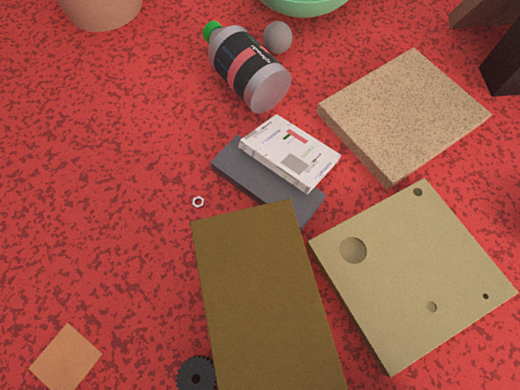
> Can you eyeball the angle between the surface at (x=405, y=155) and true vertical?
approximately 90°
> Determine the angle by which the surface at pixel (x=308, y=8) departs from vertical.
approximately 15°
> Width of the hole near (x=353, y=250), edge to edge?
approximately 3 centimeters
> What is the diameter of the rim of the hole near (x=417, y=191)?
approximately 1 centimeter
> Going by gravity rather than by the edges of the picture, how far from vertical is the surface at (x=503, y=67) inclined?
approximately 0°
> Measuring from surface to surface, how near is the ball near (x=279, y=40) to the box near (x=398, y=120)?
approximately 10 centimeters
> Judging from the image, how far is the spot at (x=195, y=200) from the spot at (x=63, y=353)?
approximately 21 centimeters
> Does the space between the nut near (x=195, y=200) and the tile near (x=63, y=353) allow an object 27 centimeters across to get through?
no
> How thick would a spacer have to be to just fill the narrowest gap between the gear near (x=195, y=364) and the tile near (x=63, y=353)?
approximately 8 centimeters
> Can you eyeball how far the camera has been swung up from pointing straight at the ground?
approximately 23°
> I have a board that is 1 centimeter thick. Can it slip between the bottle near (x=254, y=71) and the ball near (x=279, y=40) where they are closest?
yes
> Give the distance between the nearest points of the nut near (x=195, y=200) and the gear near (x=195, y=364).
approximately 16 centimeters
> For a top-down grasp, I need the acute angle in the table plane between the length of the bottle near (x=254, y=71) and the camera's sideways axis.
approximately 53°
